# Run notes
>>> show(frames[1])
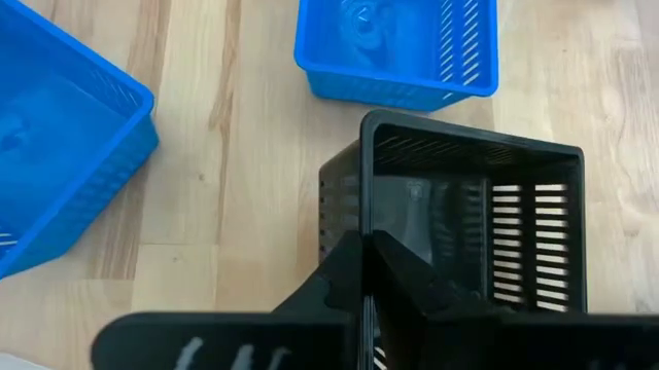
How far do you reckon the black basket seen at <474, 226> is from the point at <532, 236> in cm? 2.7 centimetres
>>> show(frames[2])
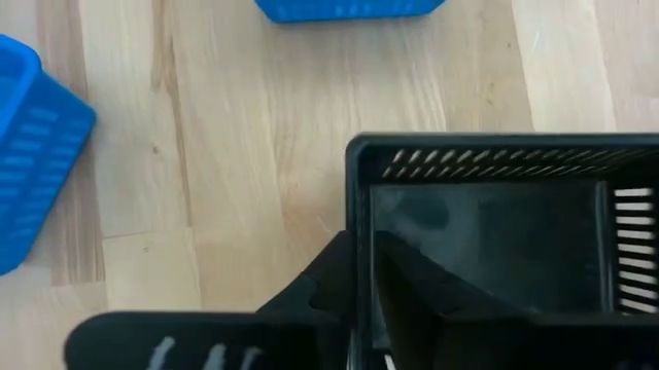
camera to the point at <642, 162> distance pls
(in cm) 13.2 centimetres
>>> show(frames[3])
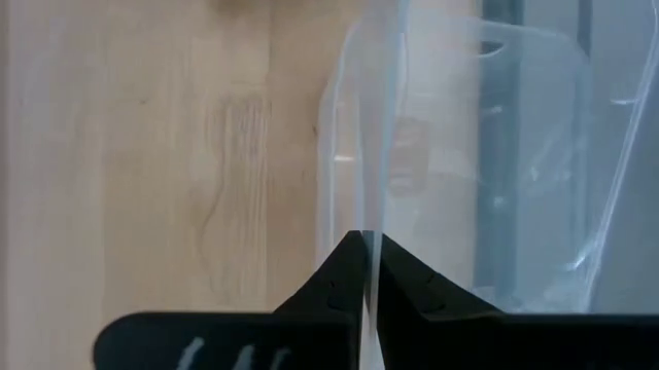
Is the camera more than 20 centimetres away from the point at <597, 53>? Yep
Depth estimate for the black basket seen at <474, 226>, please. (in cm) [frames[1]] 17.7 centimetres
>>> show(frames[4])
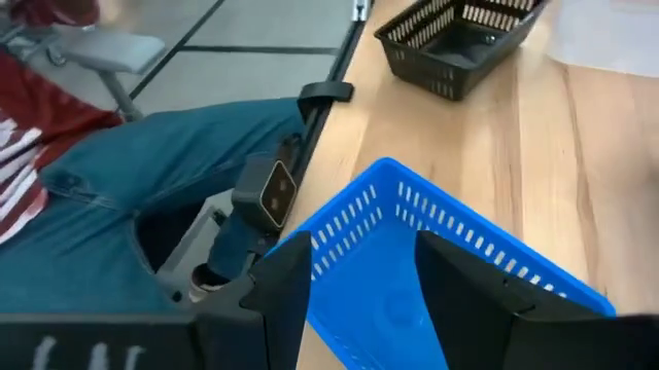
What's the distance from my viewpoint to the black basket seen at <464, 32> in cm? 40.1 centimetres
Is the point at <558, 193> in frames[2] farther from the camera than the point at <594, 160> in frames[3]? Nope
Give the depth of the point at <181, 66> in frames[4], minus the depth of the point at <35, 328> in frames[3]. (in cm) 198.1 centimetres
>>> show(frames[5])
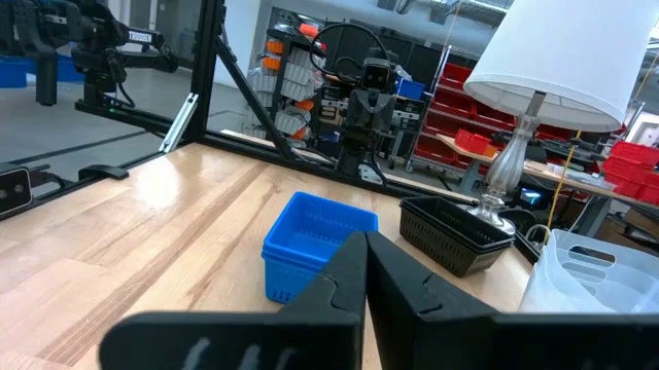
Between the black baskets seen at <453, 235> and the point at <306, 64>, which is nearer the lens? The black baskets seen at <453, 235>
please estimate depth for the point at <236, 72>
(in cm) 70.0 centimetres
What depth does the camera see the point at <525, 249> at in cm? 63.2 centimetres
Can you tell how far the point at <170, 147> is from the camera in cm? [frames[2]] 17.3 centimetres
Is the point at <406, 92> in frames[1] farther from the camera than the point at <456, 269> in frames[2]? Yep
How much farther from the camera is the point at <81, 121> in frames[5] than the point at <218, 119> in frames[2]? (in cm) 288.2 centimetres
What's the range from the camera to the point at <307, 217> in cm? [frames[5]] 44.8 centimetres
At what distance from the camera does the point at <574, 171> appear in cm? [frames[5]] 258.3 centimetres
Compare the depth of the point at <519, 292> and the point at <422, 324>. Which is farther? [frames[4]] The point at <422, 324>
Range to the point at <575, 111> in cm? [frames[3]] 25.6 centimetres
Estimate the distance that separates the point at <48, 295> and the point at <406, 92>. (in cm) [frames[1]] 23.3 centimetres
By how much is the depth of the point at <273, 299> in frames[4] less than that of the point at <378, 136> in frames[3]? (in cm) 16.1 centimetres
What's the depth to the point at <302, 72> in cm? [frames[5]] 266.1 centimetres
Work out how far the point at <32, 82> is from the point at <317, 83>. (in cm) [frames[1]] 17.8 centimetres
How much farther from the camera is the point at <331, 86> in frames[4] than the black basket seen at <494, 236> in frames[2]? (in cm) 20.5 centimetres
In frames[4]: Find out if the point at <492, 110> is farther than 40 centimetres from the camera Nope
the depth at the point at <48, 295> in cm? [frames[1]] 18.5 centimetres
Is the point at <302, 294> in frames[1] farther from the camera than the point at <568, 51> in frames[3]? Nope
